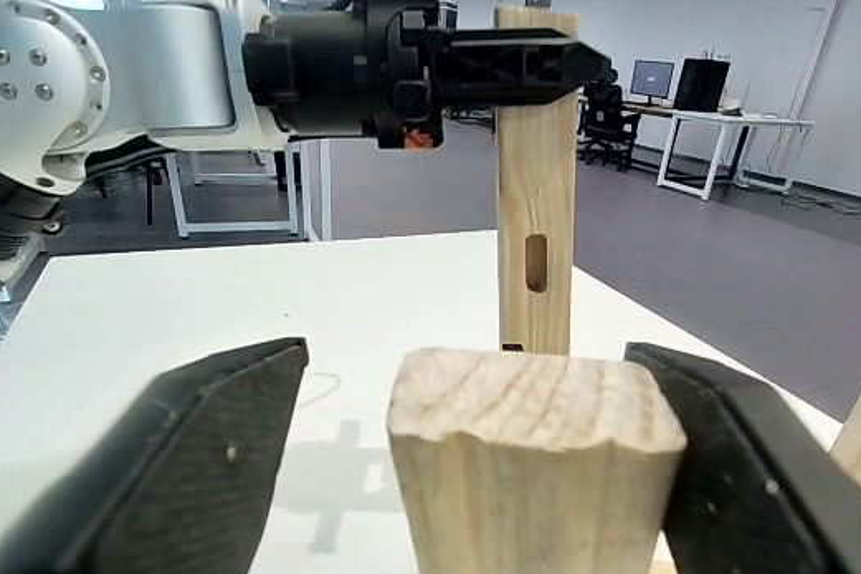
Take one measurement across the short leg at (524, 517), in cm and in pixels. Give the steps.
True span ≈ 3.9 cm
Opposite edges: (407, 517), (663, 517)
Apparent span = 663 - 407 = 256 px
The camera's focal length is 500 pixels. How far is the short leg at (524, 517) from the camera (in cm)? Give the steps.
Depth = focal length · true span / apparent span = 500 · 3.9 / 256 = 7.6 cm
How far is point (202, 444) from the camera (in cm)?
6.6
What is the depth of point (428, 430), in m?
0.067
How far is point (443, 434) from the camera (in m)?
0.067
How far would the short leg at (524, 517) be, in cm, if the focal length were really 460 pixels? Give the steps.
Depth = focal length · true span / apparent span = 460 · 3.9 / 256 = 7.0 cm
